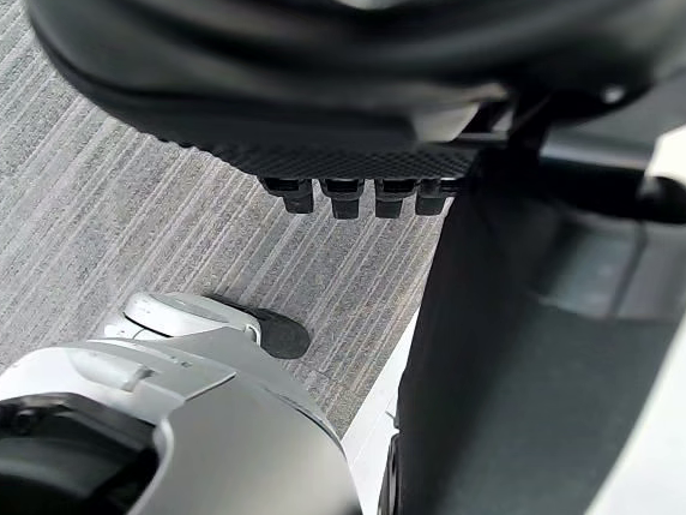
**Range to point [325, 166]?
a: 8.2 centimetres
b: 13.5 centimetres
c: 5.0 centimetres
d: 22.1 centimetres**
a

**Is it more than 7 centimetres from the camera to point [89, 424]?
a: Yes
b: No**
a

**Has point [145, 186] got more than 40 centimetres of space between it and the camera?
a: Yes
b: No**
a

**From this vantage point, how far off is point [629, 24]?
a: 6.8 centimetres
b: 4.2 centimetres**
b

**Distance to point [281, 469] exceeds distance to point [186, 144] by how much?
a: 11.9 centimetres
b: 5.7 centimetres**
b

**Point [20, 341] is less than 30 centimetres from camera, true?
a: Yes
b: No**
b

